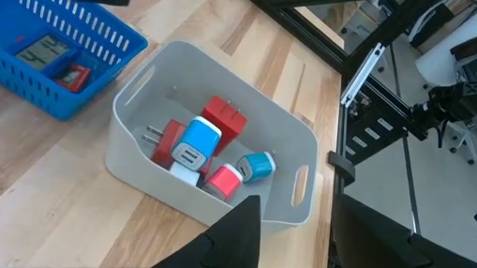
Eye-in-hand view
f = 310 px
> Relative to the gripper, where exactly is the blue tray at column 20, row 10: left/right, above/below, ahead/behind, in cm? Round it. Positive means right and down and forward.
[-27, -9, +24]
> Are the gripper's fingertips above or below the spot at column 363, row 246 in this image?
above
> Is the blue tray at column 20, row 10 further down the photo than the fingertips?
no
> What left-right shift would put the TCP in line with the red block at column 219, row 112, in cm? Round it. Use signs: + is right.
-7
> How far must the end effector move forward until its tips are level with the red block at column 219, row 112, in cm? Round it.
22
